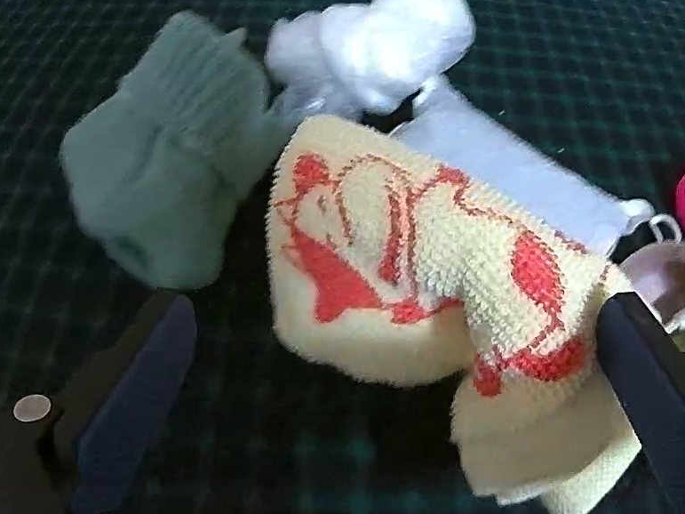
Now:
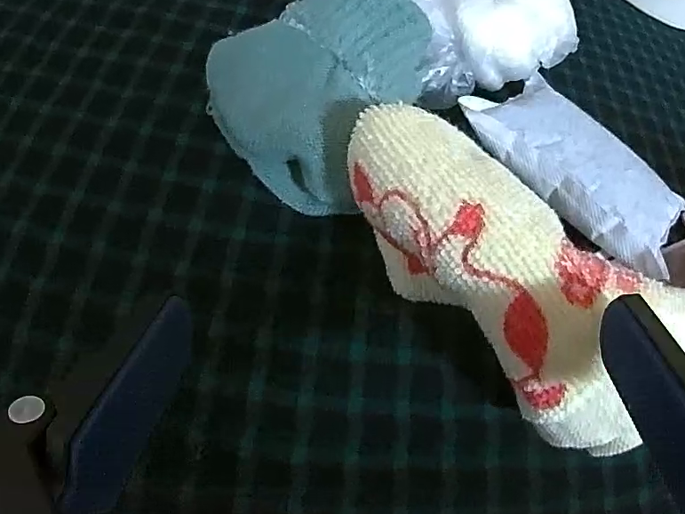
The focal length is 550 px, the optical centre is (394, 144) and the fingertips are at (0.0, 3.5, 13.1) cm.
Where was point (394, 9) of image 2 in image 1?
[207, 61]
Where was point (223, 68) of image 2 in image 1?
[74, 156]
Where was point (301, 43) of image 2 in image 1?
[127, 118]
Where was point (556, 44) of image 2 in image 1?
[439, 45]
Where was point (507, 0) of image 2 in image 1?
[377, 8]
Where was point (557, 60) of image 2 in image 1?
[448, 62]
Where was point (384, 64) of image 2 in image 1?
[202, 121]
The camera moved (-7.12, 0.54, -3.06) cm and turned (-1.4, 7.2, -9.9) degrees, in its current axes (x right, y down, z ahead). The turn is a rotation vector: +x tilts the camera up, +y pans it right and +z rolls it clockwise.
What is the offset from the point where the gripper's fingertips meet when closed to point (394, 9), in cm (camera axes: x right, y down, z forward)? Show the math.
Match in image 1: (207, 61)
Lens distortion: small
With the camera's turn undone = (207, 61) rotated by (1.4, -7.2, 9.9) degrees = (145, 4)
Parallax in x = 145 - 394 = -249 px
Pixels from centre = 145 - 394 = -249 px
Depth = (focal length × move right - pixels from centre × move ahead) / parallax = (550 × (-7.12) - (-249) × (-3.06)) / (-249) = (-3916 - 761.94) / (-249) = -4677.94 / (-249) = 18.8 cm
Right of the camera = (x - centre x) × depth / focal length = (394 - 394) × 18.8 / 550 = 0.0 cm
Down from the camera = (y - centre y) × depth / focal length = (9 - 144) × 18.8 / 550 = -4.6 cm
From the fingertips = (right, down, depth) - fingertips = (0.0, -4.6, 18.8) - (0.0, 3.5, 13.1) = (0.0, -8.1, 5.7) cm
If I closed now, would that point be between the fingertips? no
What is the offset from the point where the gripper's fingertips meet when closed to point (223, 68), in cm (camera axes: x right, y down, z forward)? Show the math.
Match in image 1: (74, 156)
Lens distortion: too large to triangulate
Depth by eye ≈ 18.3 cm
Right of the camera ≈ -5.9 cm
Down from the camera ≈ -2.6 cm
From the fingertips = (right, down, depth) - fingertips = (-5.9, -2.6, 18.3) - (0.0, 3.5, 13.1) = (-5.9, -6.1, 5.2) cm
If I closed now, would that point be between the fingertips? no
